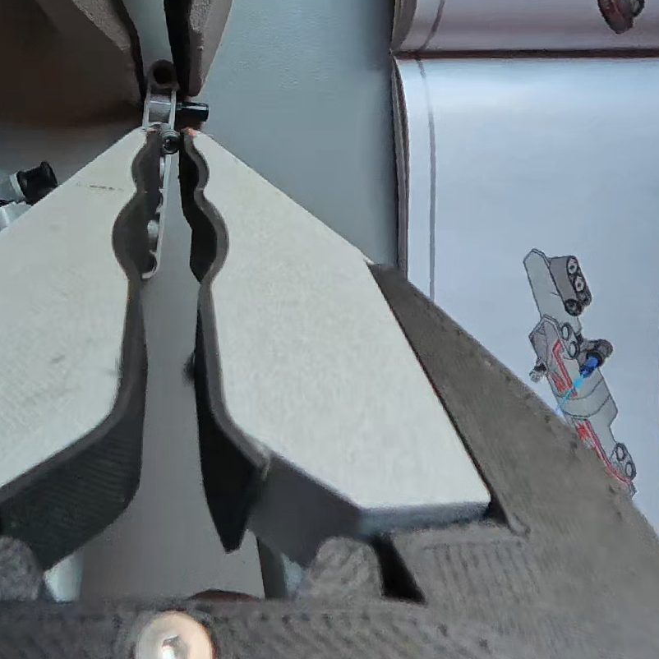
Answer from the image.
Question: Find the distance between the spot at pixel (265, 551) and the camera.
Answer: 18.3 centimetres.

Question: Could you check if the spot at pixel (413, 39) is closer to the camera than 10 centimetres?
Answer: No.

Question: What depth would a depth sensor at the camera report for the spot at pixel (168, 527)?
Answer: 17.7 centimetres.

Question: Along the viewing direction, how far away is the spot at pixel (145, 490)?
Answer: 17.4 centimetres.

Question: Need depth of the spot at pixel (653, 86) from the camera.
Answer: 19.3 centimetres.

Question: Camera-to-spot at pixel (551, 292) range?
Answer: 19.6 centimetres.

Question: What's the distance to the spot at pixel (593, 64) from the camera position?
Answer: 19.1 centimetres.

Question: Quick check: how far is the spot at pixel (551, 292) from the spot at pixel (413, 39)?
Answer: 7.6 centimetres.

